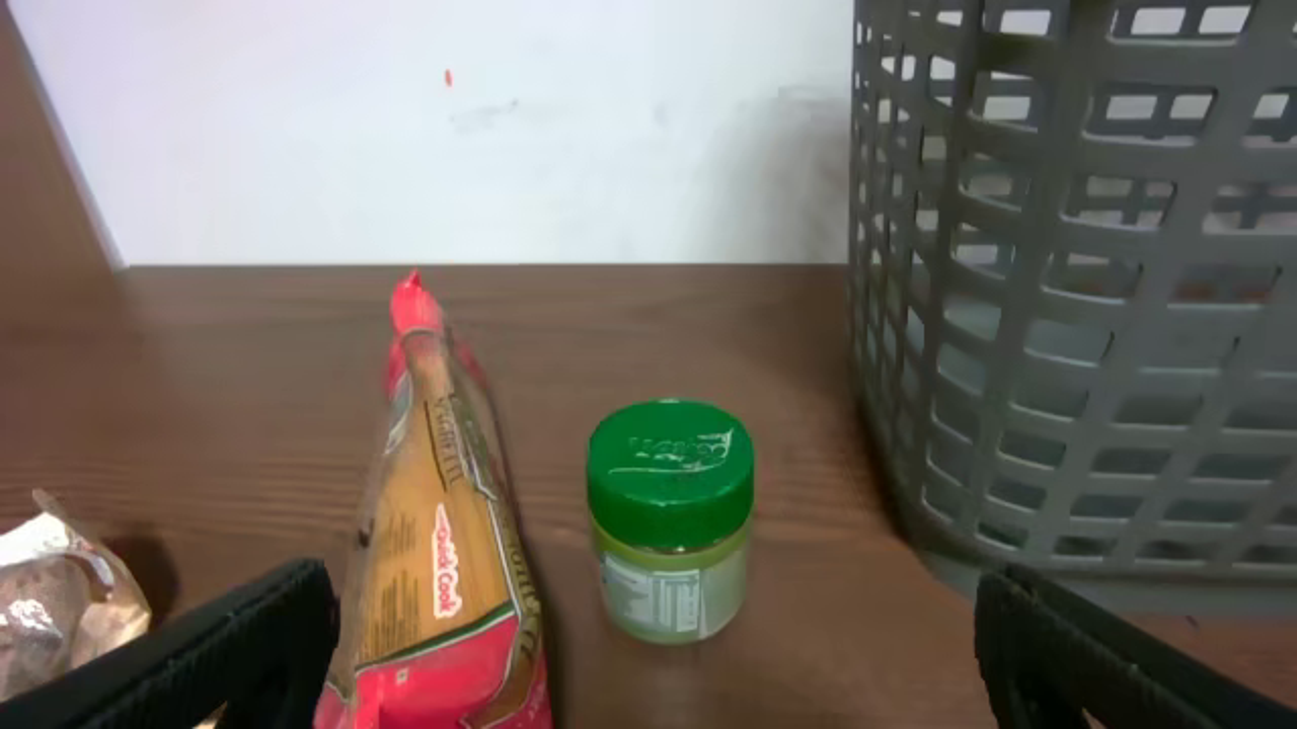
In order to be centred horizontally, the packet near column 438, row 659 would have to be shifted to the right.
Considering only the image's vertical axis, the way the packet lies from the green lid is down.
If the packet were picked up and set down at the green lid, it would have traveled across the image to the right.
